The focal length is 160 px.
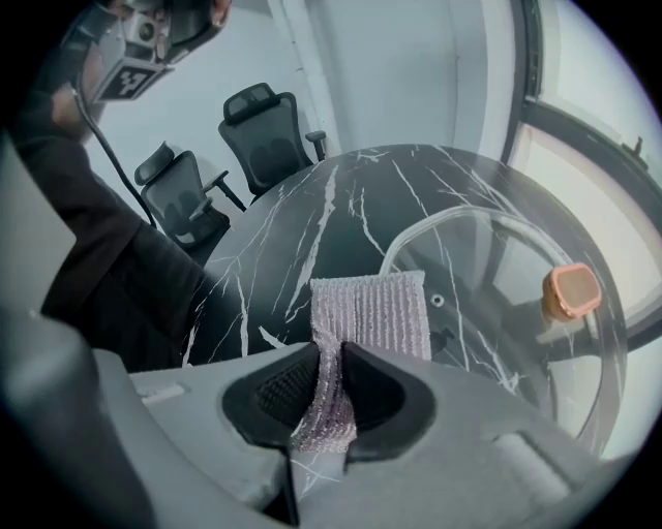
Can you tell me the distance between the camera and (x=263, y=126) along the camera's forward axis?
2.389ft

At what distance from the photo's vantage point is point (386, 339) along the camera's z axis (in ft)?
0.361

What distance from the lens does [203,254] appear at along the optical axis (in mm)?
820

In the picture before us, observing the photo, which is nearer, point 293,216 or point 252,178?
point 293,216

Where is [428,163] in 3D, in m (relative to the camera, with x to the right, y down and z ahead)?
(0.218, -0.230, 0.284)

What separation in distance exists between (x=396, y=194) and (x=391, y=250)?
0.411ft

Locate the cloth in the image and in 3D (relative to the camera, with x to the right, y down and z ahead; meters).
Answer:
[370,311], at (0.030, 0.036, 0.117)

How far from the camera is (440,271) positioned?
139 mm

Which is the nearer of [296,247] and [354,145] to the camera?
[296,247]

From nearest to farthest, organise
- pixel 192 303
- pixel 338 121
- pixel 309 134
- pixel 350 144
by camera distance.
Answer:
pixel 192 303 < pixel 309 134 < pixel 338 121 < pixel 350 144

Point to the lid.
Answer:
(486,258)

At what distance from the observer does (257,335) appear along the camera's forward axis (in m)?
0.144

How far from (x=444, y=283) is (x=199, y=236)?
130.8cm

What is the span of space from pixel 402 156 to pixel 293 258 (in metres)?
0.376

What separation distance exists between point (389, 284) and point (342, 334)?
2.09 inches

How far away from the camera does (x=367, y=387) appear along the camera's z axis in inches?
2.92

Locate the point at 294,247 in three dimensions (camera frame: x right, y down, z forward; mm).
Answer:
(-53, -24, 208)

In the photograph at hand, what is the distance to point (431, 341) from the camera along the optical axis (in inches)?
4.16

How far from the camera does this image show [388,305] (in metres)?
0.116
